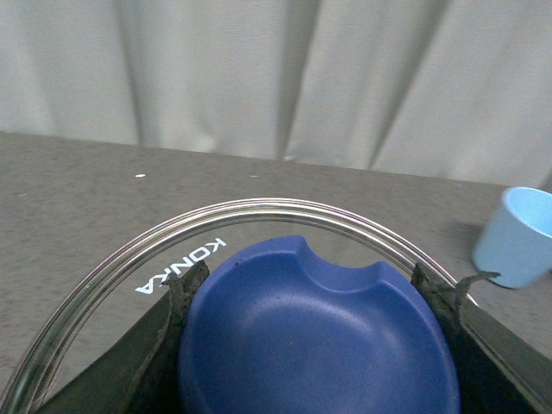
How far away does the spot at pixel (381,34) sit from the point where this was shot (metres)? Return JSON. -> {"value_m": 0.378}
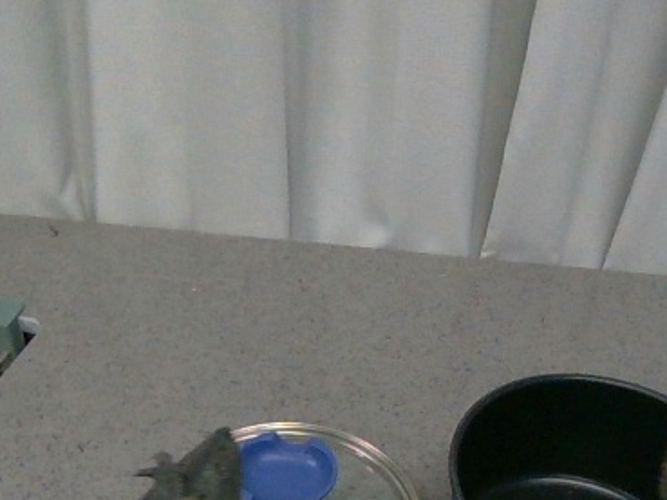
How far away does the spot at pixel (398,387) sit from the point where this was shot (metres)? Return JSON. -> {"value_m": 0.545}
